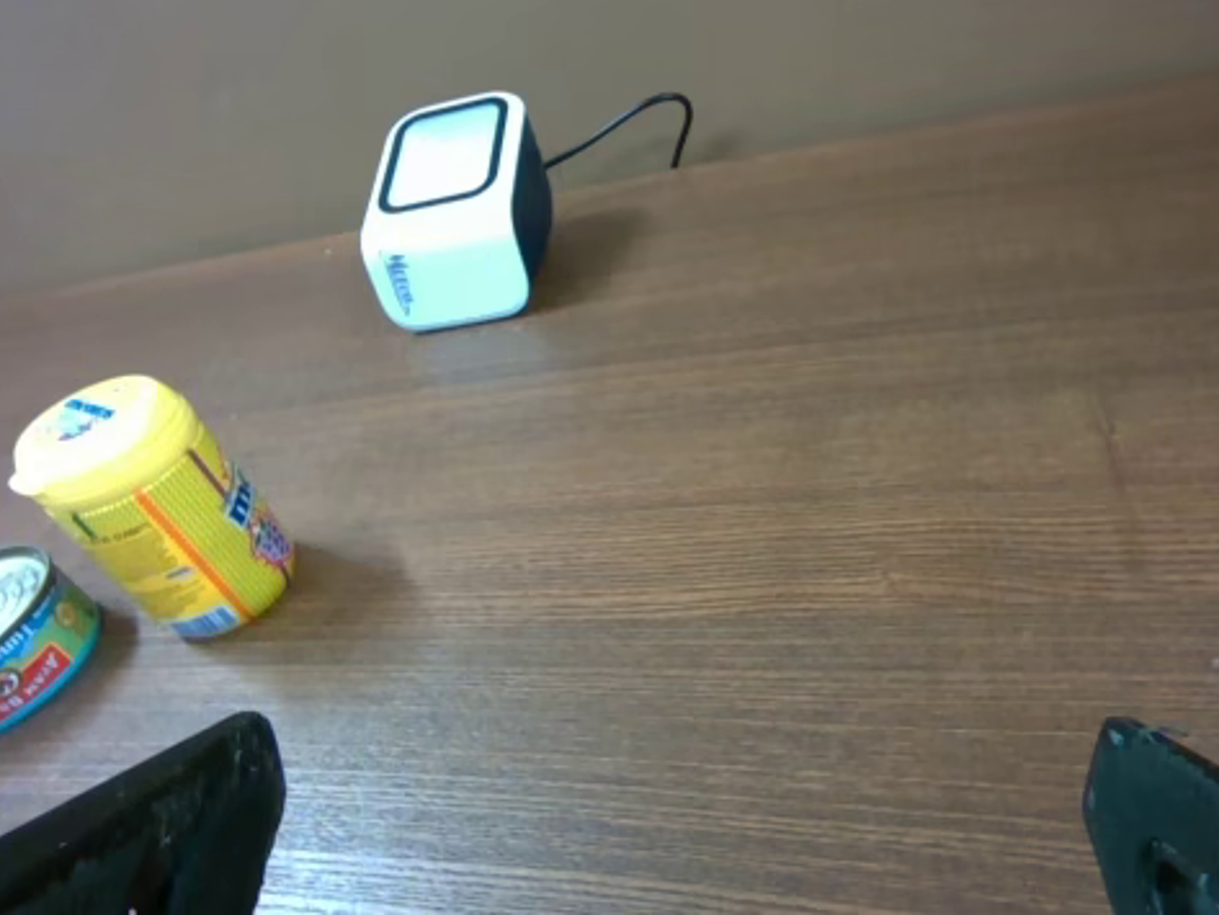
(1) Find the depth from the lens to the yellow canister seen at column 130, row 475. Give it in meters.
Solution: about 0.274 m
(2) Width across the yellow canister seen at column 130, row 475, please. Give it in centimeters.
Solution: about 5.6 cm
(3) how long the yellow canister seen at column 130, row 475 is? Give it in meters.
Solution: about 0.102 m
